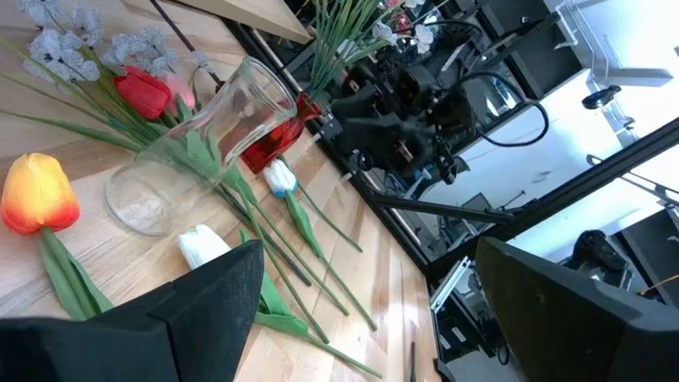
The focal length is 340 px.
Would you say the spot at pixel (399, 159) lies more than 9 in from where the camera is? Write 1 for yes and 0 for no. 1
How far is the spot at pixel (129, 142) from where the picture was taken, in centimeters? about 27.9 cm
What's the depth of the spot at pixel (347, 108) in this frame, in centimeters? about 47.7 cm
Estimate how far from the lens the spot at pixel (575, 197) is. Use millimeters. about 699 mm
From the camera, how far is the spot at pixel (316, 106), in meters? about 0.425 m
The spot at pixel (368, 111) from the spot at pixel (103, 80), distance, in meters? about 0.320 m
